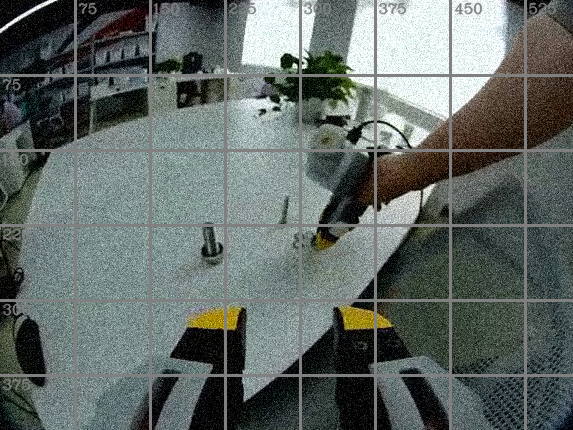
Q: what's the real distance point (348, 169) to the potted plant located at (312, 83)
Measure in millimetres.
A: 804
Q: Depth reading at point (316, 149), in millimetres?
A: 243
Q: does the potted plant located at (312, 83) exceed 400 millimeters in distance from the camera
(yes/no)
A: Yes
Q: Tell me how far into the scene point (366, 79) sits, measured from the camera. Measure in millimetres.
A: 2193
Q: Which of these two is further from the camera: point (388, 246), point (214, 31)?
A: point (214, 31)
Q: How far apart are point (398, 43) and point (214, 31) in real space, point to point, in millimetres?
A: 4098
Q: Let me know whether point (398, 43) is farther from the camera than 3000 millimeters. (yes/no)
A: No
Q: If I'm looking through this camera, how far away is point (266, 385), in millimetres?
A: 206
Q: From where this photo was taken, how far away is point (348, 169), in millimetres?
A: 252
